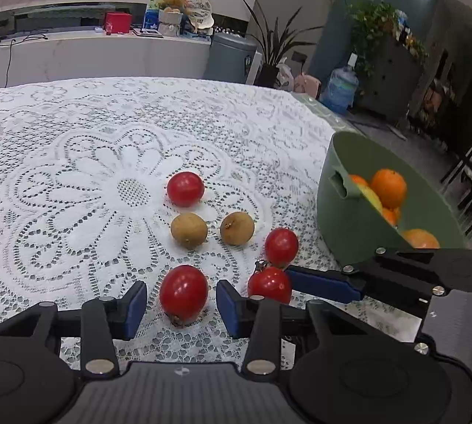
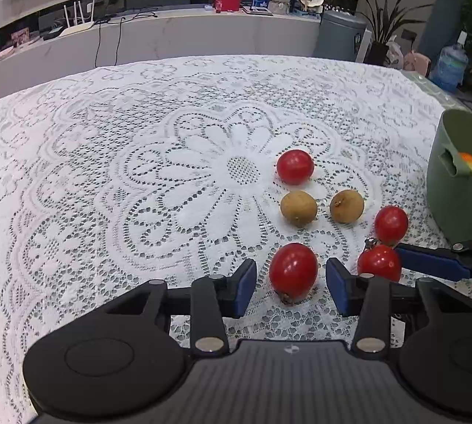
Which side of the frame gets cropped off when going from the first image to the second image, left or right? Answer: Right.
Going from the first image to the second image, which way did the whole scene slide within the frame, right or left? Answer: Right.
